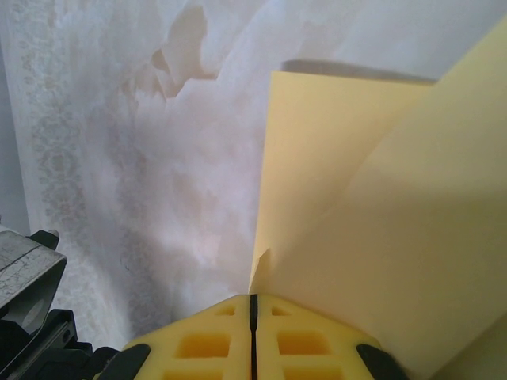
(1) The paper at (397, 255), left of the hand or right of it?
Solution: Right
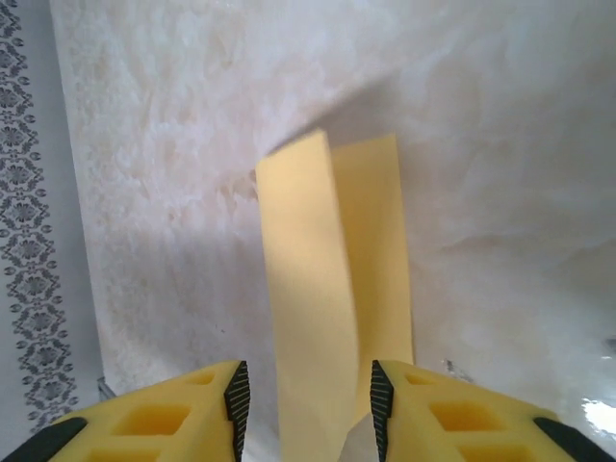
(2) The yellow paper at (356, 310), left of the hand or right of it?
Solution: Right
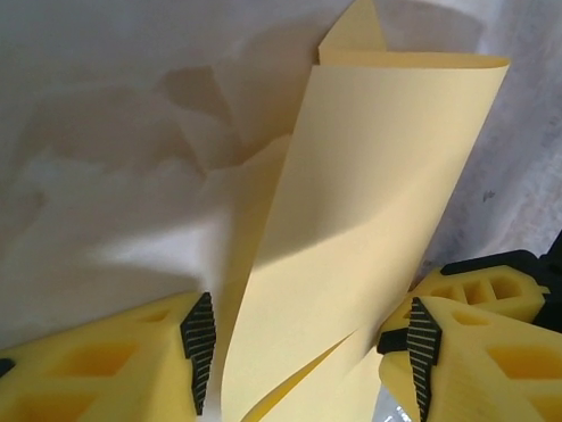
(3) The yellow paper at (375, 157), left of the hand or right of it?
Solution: Right
